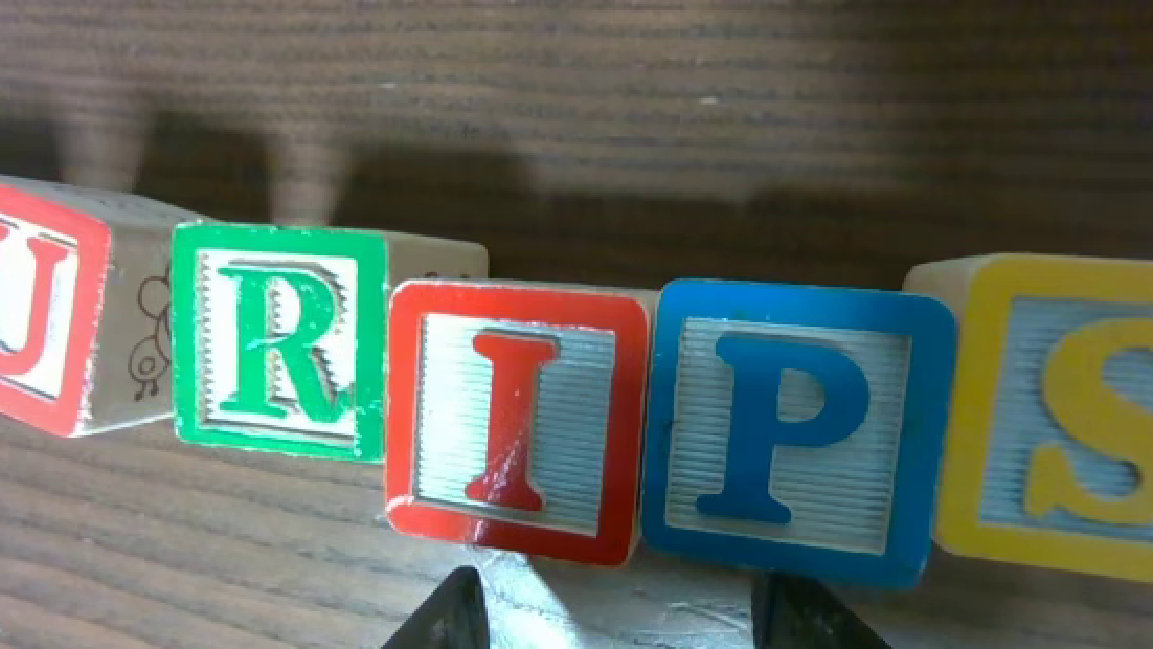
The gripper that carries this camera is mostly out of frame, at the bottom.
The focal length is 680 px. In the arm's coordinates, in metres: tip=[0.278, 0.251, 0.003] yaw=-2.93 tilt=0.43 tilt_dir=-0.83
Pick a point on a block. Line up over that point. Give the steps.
Block: at (1112, 463)
Where the gripper would land: (625, 586)
Offset right in the image ≈ 0.053 m
Offset up in the image ≈ 0.028 m
Image right, in the arm's axes = (cos(yaw), sin(yaw)) = (cos(-2.93), sin(-2.93)) = (-0.978, -0.210)
Image up, in the arm's axes = (-sin(yaw), cos(yaw)) = (0.210, -0.978)
Move = offset right × image right + offset up × image up = 0.053 × (-0.978, -0.210) + 0.028 × (0.210, -0.978) = (-0.046, -0.039) m
New position = tip + move = (0.278, 0.251) + (-0.046, -0.039) = (0.232, 0.212) m
Distance to move = √((-0.046)² + (-0.039)²) = 0.060 m
Lined up before moving (within 0.02 m)? 0.060 ≥ 0.02, so no
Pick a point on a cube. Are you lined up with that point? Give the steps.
Cube: at (802, 373)
Where the gripper would land: (625, 586)
Offset right in the image ≈ 0.024 m
Offset up in the image ≈ 0.037 m
Image right, in the arm's axes = (cos(yaw), sin(yaw)) = (cos(-2.93), sin(-2.93)) = (-0.978, -0.210)
Image up, in the arm's axes = (-sin(yaw), cos(yaw)) = (0.210, -0.978)
Move = offset right × image right + offset up × image up = 0.024 × (-0.978, -0.210) + 0.037 × (0.210, -0.978) = (-0.016, -0.041) m
New position = tip + move = (0.278, 0.251) + (-0.016, -0.041) = (0.262, 0.210) m
Distance to move = √((-0.016)² + (-0.041)²) = 0.044 m
Lined up (within 0.02 m)? 0.044 ≥ 0.02, so no
